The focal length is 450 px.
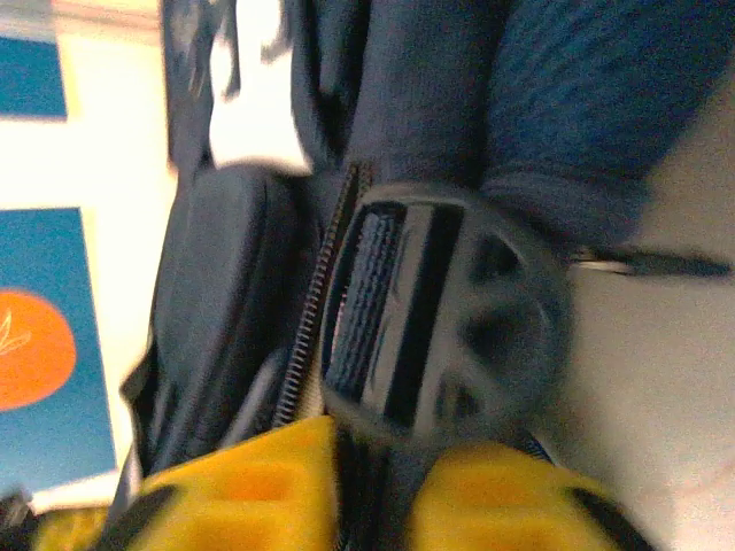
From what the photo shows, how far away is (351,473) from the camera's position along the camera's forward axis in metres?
0.079

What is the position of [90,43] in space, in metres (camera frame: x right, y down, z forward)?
(-0.358, -0.302, 0.580)

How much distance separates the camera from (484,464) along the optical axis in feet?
0.232

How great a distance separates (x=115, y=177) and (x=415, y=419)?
2.207 feet

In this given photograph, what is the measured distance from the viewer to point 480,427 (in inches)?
2.59

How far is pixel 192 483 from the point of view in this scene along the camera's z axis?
0.064m

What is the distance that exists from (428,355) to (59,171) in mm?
676

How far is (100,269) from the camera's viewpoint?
63.4 centimetres

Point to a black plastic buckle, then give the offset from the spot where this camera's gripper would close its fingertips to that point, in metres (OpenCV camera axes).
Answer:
(442,333), offset (0.012, -0.024, -0.018)

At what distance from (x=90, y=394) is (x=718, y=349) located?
0.753 meters

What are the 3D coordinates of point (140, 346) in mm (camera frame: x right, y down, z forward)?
(-340, 107, 680)

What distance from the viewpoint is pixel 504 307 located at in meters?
0.070

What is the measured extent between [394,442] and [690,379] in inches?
3.34

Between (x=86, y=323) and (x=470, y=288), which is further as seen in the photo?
(x=86, y=323)

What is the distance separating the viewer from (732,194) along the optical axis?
9.9 centimetres

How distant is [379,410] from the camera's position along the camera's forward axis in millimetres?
77

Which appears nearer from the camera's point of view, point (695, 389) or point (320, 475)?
point (320, 475)

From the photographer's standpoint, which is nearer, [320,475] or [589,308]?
[320,475]
